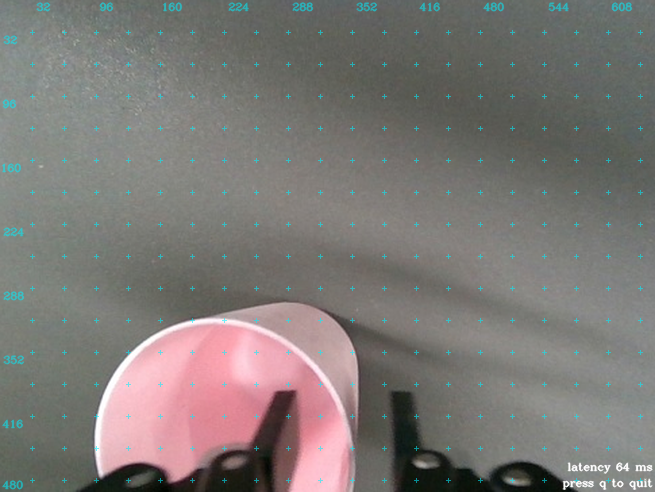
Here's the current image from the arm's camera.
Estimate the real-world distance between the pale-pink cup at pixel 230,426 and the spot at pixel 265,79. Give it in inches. about 5.6 inches
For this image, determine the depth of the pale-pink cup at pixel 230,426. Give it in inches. about 8.1 inches
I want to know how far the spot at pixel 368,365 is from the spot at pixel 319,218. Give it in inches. about 2.6 inches
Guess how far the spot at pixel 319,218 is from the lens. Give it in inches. about 8.9 inches
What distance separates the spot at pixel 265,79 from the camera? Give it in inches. about 8.9 inches
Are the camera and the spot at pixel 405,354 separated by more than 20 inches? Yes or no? no
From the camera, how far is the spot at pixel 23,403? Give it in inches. about 10.0 inches
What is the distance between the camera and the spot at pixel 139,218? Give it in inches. about 9.4 inches
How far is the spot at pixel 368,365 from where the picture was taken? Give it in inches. about 8.9 inches
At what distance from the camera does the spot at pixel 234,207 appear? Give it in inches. about 9.1 inches
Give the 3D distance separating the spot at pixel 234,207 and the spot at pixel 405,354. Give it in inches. about 3.9 inches
